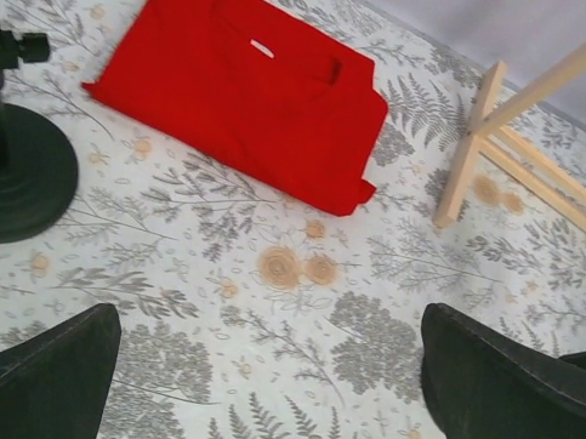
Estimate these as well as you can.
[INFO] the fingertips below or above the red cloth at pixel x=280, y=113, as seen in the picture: below
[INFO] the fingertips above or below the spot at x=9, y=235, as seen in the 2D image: below
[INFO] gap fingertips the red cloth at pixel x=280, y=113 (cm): 36.5
